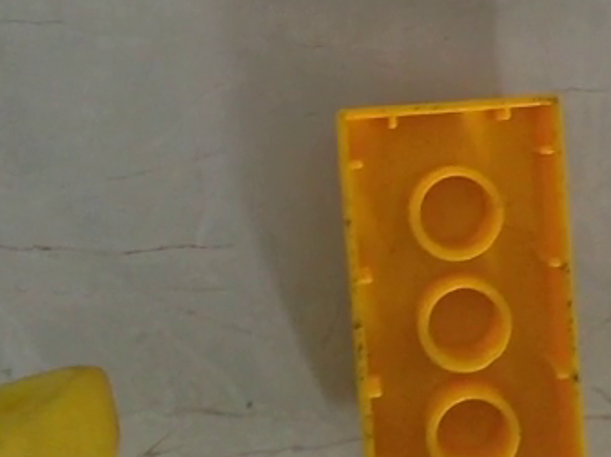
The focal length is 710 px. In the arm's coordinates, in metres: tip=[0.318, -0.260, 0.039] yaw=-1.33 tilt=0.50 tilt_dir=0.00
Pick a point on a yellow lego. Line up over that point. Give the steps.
Yellow lego: pixel (466, 325)
Where the gripper would land: (410, 383)
Gap right in the picture ≈ 0.008 m
Gap up in the picture ≈ 0.008 m
Picture right, in the arm's axes = (cos(yaw), sin(yaw)) = (cos(-1.33), sin(-1.33)) = (0.238, -0.971)
Picture up, in the arm's axes = (-sin(yaw), cos(yaw)) = (0.971, 0.238)
Move = gap right × picture right + gap up × picture up = 0.008 × (0.238, -0.971) + 0.008 × (0.971, 0.238) = (0.010, -0.006) m
New position = tip + move = (0.318, -0.260) + (0.010, -0.006) = (0.328, -0.266) m
Length of the move = √(0.010² + (-0.006)²) = 0.012 m
Lined up to begin with (within 0.02 m)? 0.012 < 0.02, so yes
